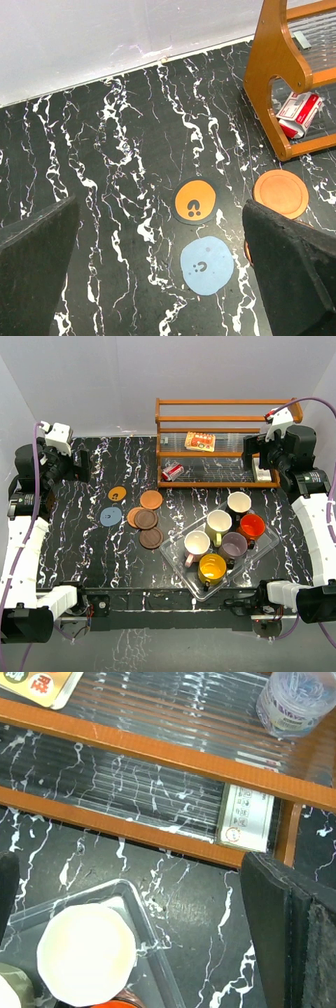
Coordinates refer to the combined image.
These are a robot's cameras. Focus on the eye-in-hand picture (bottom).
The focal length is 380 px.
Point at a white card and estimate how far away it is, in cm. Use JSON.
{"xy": [245, 816], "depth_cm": 44.3}
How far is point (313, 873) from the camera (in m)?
0.480
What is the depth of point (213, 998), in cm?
42.5
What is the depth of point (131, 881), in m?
0.453
